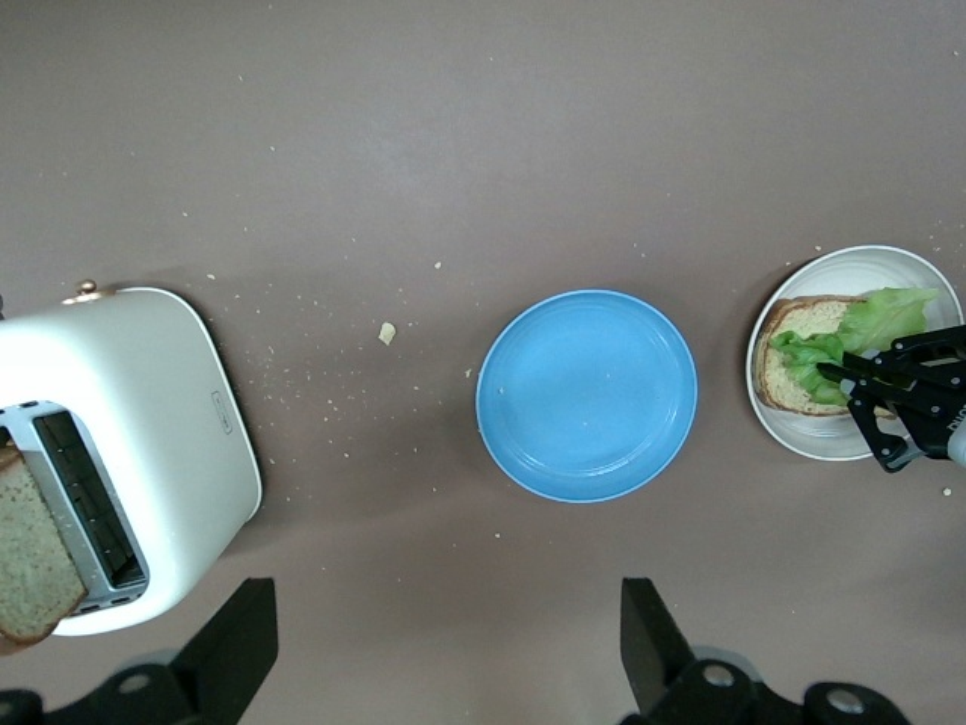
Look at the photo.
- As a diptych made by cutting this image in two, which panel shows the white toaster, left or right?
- Left
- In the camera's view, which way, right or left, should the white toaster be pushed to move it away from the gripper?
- Left
